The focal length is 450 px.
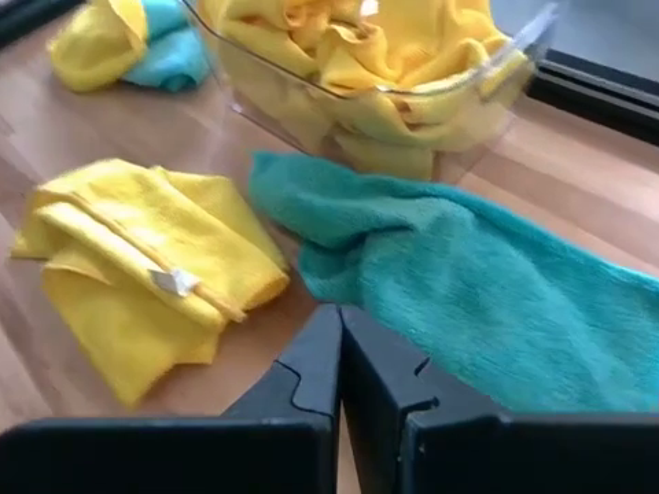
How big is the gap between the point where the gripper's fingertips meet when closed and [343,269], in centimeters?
15.8

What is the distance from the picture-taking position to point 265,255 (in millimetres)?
268

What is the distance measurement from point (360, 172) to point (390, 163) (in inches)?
1.13

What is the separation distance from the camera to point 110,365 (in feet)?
0.828

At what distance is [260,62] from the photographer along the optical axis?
303 millimetres

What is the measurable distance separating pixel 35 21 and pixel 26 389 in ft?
1.624

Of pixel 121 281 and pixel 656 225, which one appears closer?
pixel 121 281

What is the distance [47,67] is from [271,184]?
1.238ft

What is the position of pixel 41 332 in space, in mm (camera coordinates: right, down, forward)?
(-196, 59, 290)

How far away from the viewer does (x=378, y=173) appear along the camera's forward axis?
0.994 feet

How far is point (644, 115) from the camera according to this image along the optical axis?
32.7 cm

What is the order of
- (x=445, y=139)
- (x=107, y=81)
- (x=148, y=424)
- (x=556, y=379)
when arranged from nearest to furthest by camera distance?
(x=148, y=424)
(x=556, y=379)
(x=445, y=139)
(x=107, y=81)

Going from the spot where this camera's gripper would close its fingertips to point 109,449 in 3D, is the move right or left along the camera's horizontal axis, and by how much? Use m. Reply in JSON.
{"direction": "left", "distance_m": 0.021}

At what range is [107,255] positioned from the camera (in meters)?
0.276

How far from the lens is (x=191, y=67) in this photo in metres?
0.409

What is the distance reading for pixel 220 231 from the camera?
11.43 inches

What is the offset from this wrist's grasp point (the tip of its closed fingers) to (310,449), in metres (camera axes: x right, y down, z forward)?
(-0.005, -0.003, -0.075)

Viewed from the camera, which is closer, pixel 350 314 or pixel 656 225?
pixel 350 314

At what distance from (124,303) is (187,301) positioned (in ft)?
0.154

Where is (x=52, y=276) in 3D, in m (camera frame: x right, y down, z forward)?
(-0.182, 0.019, 0.281)

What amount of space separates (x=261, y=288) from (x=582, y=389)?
16.9 cm

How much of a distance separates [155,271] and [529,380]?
210 mm

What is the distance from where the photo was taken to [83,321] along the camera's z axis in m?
0.267

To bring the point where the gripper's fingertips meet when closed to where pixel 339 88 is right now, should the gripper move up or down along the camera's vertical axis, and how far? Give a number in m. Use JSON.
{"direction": "up", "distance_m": 0.115}

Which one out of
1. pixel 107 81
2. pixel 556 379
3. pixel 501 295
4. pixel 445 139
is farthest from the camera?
pixel 107 81

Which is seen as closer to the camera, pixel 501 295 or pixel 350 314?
pixel 350 314

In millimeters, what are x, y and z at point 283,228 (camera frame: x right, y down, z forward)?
(-33, -13, 319)
